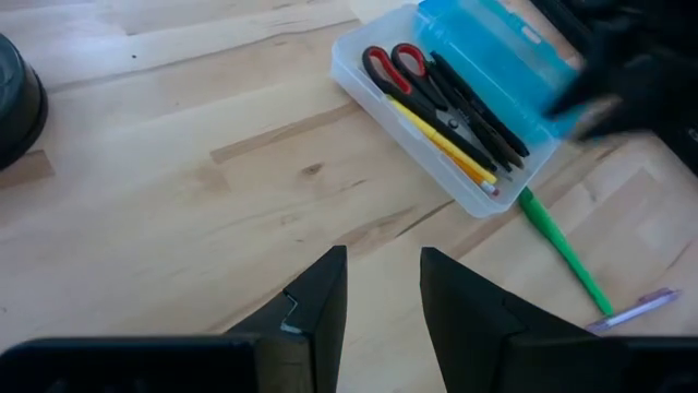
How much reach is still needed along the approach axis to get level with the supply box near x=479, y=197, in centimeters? approx. 19.7 cm
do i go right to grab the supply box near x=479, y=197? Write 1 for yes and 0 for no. 1
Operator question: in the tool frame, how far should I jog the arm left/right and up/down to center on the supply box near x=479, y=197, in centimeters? right 10.1 cm and down 4.8 cm
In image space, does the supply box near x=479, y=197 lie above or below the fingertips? above
